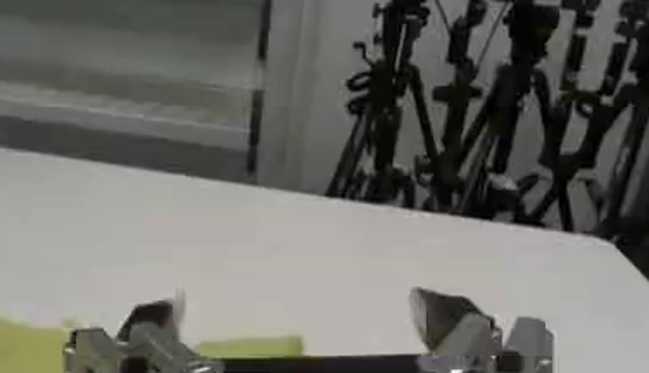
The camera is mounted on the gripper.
From this vantage point, how far off is the bench at column 251, row 247? 0.53 meters.
depth of the spot at pixel column 327, row 16 1.55 meters.
The spot at pixel column 16, row 95 or the spot at pixel column 180, row 263, farther from camera? The spot at pixel column 16, row 95.
Which is farther away in this picture, the spot at pixel column 313, row 168 or the spot at pixel column 535, row 7? The spot at pixel column 313, row 168.
how far is it the spot at pixel column 199, row 88 to the bench at column 251, row 247 0.96 meters.
Can you tell how far the spot at pixel column 123, row 26 is from the camera? 1.44 meters.
what's the real distance the spot at pixel column 327, row 16 to the spot at pixel column 535, row 7 0.58 meters.
